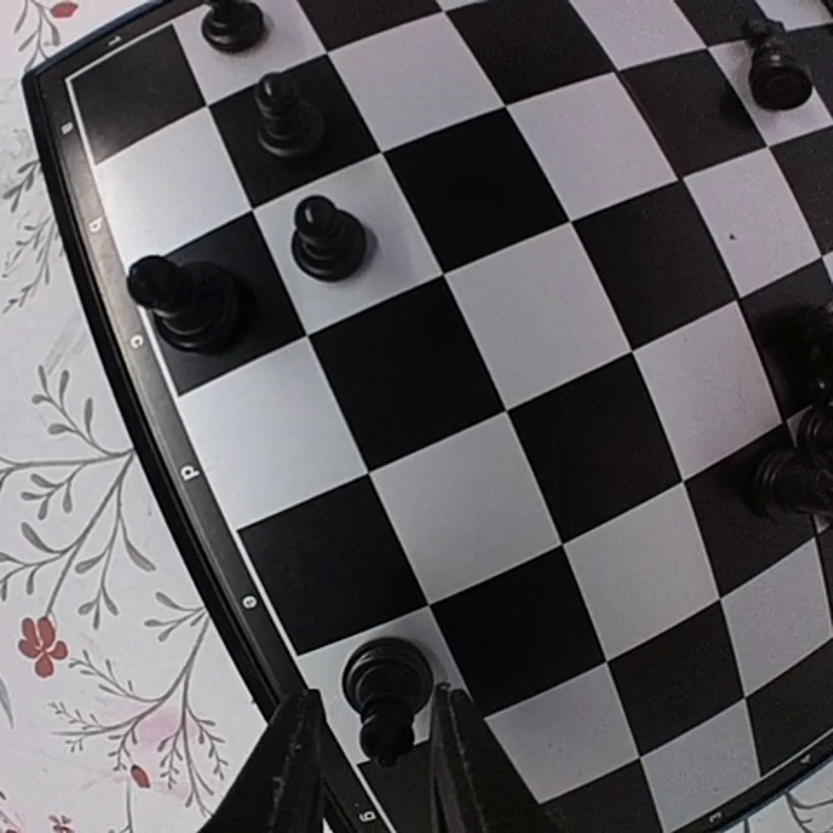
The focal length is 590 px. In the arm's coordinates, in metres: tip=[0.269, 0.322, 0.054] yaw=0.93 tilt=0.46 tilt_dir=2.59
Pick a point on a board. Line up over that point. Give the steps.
Board: pixel (505, 295)
Going straight down, the gripper lands at: (376, 702)
Gap right in the image: about 0.028 m
Gap up in the image: about 0.076 m
Image right, in the arm's axes = (cos(yaw), sin(yaw)) = (cos(0.93), sin(0.93)) = (0.598, 0.802)
Image up, in the arm's axes = (-sin(yaw), cos(yaw)) = (-0.802, 0.598)
Move = gap right * image right + gap up * image up = 0.028 * (0.598, 0.802) + 0.076 * (-0.802, 0.598) = (-0.044, 0.068) m
Target = tip + move = (0.269, 0.322) + (-0.044, 0.068) = (0.225, 0.390) m
Distance to move = sqrt((-0.044)^2 + 0.068^2) = 0.081 m
Lined up to begin with (within 0.02 m)? 0.081 >= 0.02, so no
